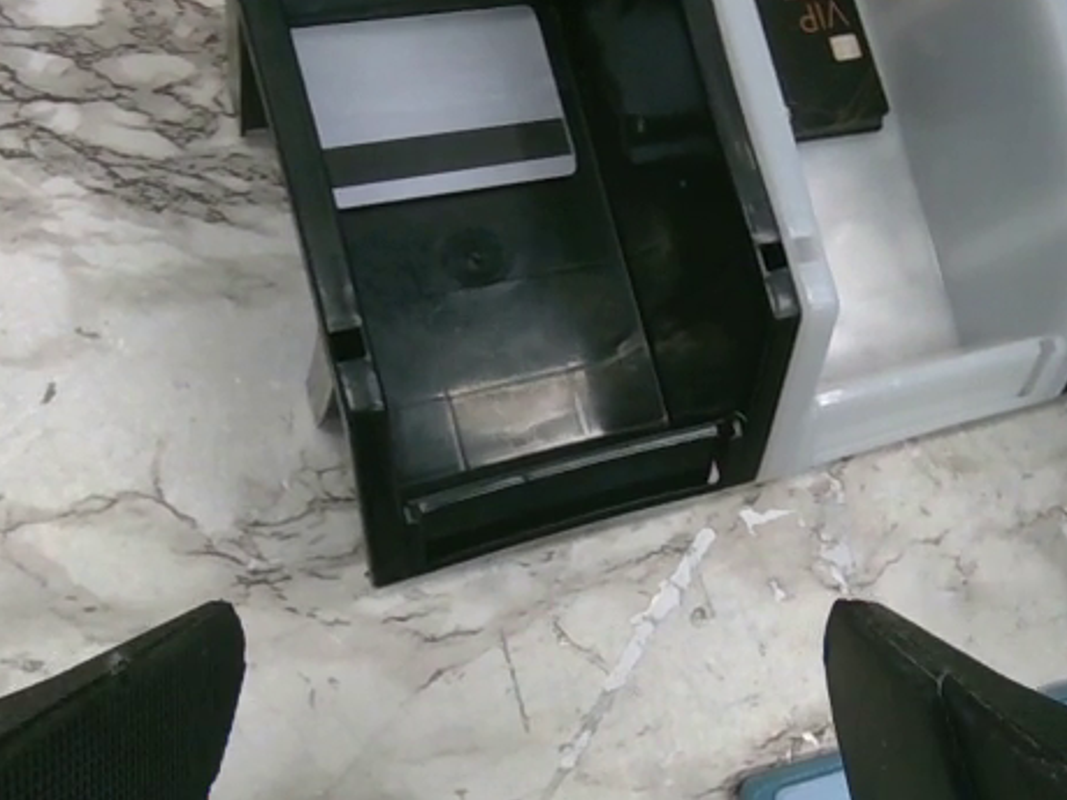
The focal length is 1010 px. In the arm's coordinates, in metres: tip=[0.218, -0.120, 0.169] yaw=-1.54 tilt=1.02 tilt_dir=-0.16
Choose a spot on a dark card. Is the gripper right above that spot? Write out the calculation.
Dark card: pixel (822, 54)
Where the gripper would land: (397, 619)
Gap right in the image ≈ 0.143 m
Gap up in the image ≈ 0.198 m
Image right, in the arm's axes = (cos(yaw), sin(yaw)) = (cos(-1.54), sin(-1.54)) = (0.031, -1.000)
Image up, in the arm's axes = (-sin(yaw), cos(yaw)) = (1.000, 0.031)
Move = gap right · image right + gap up · image up = 0.143 · (0.031, -1.000) + 0.198 · (1.000, 0.031) = (0.202, -0.137) m
New position = tip + move = (0.218, -0.120) + (0.202, -0.137) = (0.420, -0.257) m
Length of the move = √(0.202² + (-0.137)²) = 0.244 m
Lined up (within 0.02 m)? 0.244 ≥ 0.02, so no
